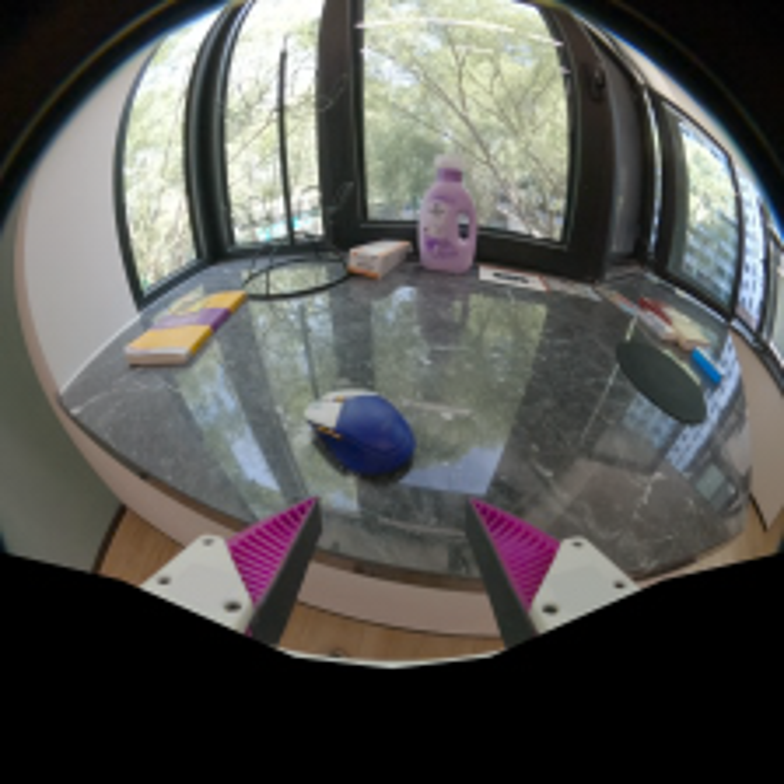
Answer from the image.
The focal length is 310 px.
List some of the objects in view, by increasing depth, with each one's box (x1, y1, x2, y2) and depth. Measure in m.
1. blue computer mouse: [304, 388, 416, 476], 0.241 m
2. yellow and purple book: [126, 326, 214, 364], 0.395 m
3. purple detergent bottle: [420, 154, 476, 273], 0.550 m
4. small white orange box: [346, 242, 410, 280], 0.581 m
5. white card: [480, 266, 546, 290], 0.632 m
6. black wire stand: [245, 182, 354, 301], 0.736 m

